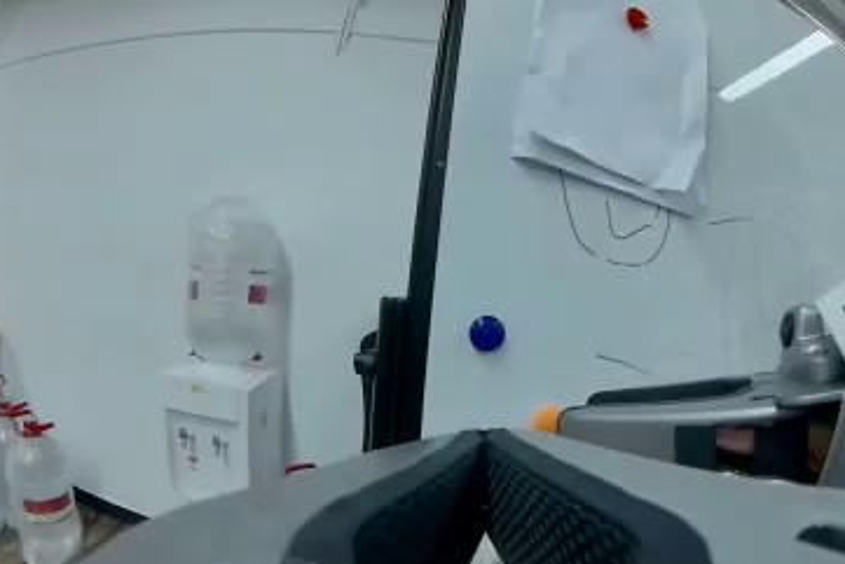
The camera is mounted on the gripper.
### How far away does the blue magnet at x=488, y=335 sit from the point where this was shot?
278 mm

